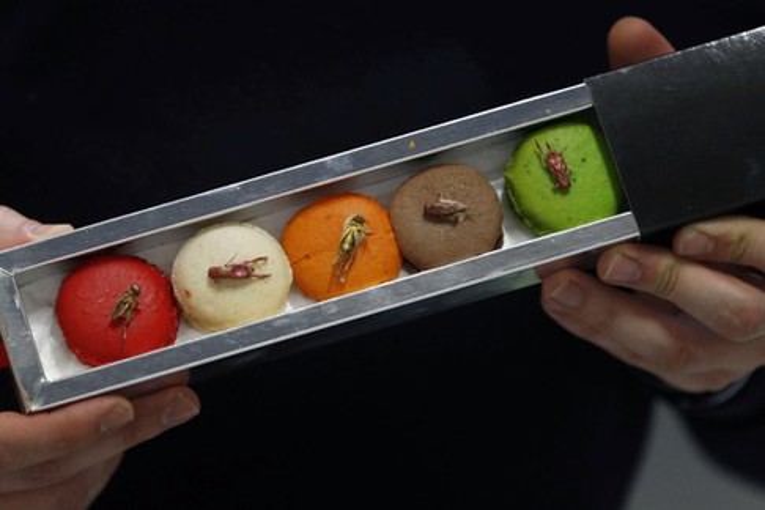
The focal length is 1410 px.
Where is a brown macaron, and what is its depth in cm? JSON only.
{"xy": [446, 216], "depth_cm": 51.8}
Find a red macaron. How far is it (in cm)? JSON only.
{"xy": [117, 309], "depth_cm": 51.4}
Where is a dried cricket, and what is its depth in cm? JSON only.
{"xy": [350, 244], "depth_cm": 51.2}
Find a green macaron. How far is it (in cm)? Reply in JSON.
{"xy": [562, 178], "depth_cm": 51.7}
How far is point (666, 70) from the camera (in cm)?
50.7
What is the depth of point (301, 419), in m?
0.694
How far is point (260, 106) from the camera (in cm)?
70.1
